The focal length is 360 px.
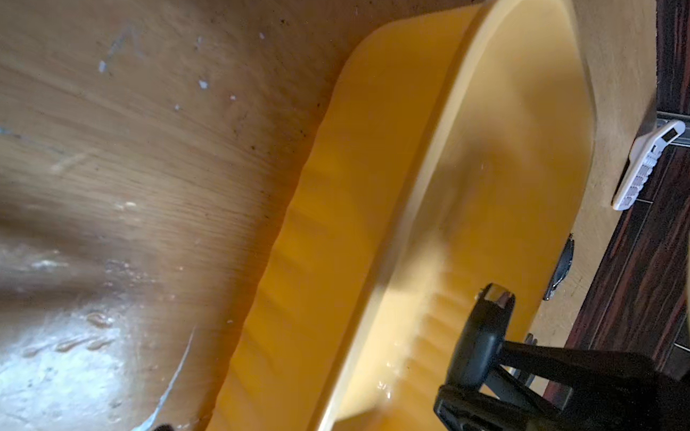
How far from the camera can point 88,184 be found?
101 mm

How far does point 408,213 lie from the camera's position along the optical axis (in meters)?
0.099

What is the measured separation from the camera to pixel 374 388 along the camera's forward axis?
235mm

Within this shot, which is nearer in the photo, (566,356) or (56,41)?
(56,41)

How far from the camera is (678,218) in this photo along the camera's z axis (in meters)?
0.674

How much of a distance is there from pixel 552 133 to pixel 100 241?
0.213 metres

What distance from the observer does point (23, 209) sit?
9.3cm

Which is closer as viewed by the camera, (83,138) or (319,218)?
(83,138)

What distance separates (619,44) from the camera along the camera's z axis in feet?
1.265

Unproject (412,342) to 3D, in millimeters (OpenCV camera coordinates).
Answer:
(48, 85, 248)

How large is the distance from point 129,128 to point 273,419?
0.308ft

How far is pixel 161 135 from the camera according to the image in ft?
0.362

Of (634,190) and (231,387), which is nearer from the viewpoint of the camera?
(231,387)

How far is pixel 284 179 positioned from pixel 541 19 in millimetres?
106

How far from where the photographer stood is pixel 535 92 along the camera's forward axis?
0.176 metres

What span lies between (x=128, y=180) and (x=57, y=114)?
22 mm

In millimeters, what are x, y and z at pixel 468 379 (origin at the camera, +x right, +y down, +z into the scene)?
(55, 69, 155)

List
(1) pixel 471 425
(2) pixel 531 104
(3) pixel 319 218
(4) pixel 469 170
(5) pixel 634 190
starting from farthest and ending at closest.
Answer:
(5) pixel 634 190, (4) pixel 469 170, (2) pixel 531 104, (1) pixel 471 425, (3) pixel 319 218

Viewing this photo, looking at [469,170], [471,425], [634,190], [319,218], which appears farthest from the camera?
[634,190]

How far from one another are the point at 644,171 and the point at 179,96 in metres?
0.734

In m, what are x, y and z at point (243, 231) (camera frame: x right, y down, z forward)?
(-0.039, 0.006, 0.139)

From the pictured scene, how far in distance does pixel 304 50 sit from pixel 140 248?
8.6cm

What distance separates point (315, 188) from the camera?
134 millimetres
